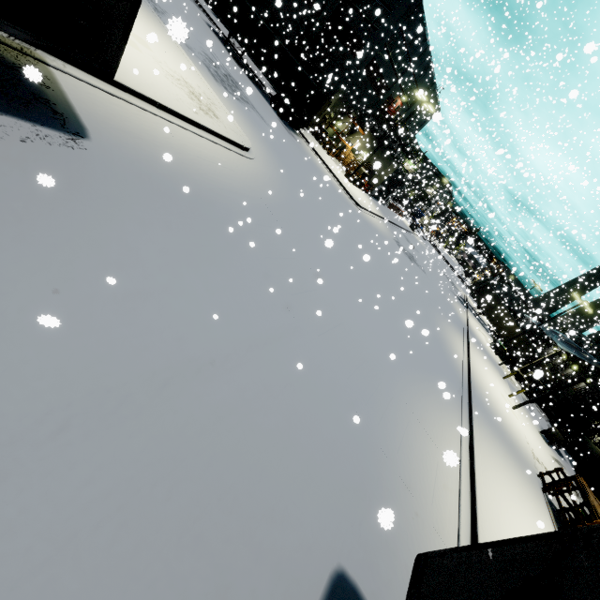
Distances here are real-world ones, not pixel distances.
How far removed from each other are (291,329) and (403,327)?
918cm

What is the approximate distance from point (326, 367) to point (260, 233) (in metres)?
4.77

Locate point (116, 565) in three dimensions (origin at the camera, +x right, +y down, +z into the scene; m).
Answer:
(-1.79, 2.60, 2.93)

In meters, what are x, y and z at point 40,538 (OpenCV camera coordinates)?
(-2.33, 2.15, 2.70)

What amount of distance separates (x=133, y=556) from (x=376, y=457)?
537 cm

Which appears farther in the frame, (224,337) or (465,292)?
(465,292)

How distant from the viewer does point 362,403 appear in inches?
314

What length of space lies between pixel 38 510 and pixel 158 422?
138 cm

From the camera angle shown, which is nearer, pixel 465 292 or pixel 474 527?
pixel 474 527

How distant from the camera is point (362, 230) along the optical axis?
2284 cm

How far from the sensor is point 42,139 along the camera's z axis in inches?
218

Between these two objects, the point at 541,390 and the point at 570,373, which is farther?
the point at 570,373

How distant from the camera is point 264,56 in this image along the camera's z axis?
2697 cm

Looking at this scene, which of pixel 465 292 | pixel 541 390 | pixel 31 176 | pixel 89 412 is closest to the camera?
pixel 89 412

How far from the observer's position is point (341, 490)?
221 inches

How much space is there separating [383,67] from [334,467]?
133 ft

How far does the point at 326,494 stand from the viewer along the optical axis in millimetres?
5297

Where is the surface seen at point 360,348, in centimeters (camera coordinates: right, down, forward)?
(201, 160, 996)

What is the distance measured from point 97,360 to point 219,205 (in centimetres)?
614

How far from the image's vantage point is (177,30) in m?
2.73

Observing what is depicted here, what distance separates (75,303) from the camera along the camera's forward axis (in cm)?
418

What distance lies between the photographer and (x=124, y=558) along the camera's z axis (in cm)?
300

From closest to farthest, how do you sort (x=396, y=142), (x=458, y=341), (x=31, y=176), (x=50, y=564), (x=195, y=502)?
(x=50, y=564) < (x=195, y=502) < (x=31, y=176) < (x=458, y=341) < (x=396, y=142)
